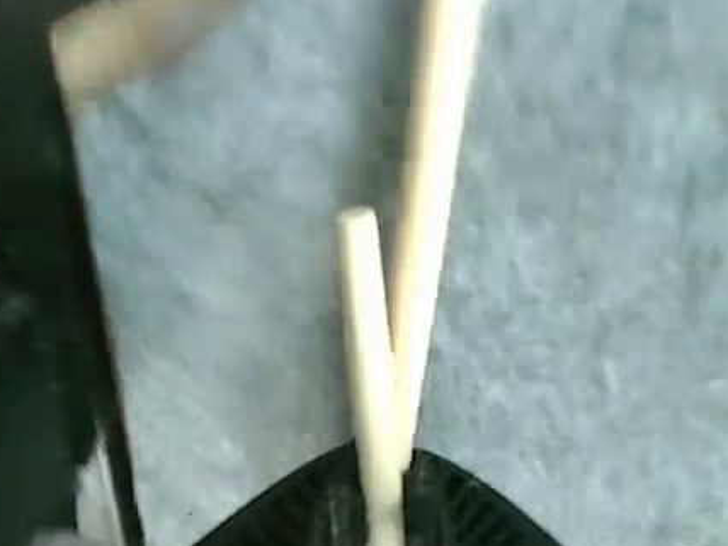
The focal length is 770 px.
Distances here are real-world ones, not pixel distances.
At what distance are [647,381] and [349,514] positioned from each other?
5.5 cm

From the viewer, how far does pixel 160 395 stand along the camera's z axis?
0.148 m

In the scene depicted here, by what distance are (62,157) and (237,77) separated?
0.031m

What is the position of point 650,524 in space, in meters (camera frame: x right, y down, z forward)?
(0.054, 0.047, 0.141)

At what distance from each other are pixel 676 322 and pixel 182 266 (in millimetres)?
83

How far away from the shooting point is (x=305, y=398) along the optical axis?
14.4 cm

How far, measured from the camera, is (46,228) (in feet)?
0.434

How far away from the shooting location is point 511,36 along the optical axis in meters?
0.109

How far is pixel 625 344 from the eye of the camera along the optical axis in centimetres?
12.6

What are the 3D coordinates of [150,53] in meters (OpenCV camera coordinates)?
(-0.032, -0.033, 0.120)

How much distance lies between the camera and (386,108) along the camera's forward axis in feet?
0.392

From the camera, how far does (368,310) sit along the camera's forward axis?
5.02 inches

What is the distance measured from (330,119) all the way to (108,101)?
35mm

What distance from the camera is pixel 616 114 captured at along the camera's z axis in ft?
0.365

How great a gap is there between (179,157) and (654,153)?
7.3 centimetres

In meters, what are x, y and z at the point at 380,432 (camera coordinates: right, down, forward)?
(0.003, 0.027, 0.128)

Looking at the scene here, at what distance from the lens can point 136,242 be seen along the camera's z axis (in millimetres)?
134

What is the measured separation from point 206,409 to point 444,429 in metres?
0.046
